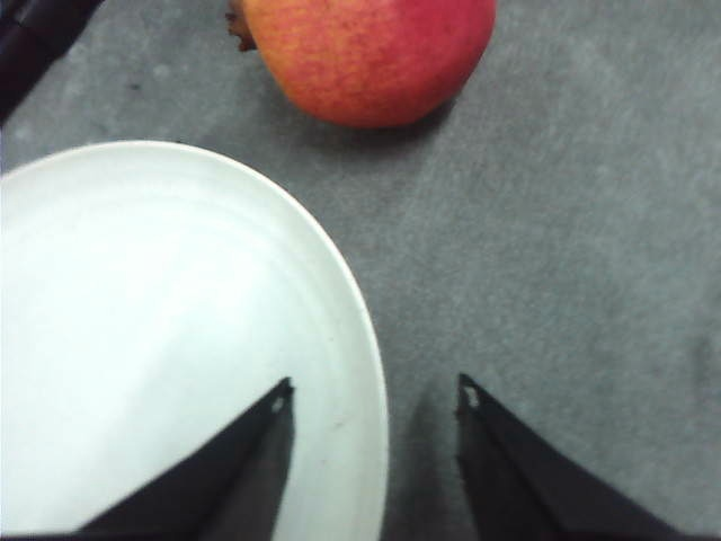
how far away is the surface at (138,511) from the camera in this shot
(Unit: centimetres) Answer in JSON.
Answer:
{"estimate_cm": 7}
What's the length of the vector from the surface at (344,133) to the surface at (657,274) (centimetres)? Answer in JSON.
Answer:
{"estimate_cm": 12}
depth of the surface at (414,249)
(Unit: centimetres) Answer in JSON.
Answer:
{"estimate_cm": 17}
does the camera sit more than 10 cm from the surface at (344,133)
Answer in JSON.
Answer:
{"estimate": true}
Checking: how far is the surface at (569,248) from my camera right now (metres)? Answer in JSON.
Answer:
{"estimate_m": 0.16}
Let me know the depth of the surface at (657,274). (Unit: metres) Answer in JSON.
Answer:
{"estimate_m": 0.15}
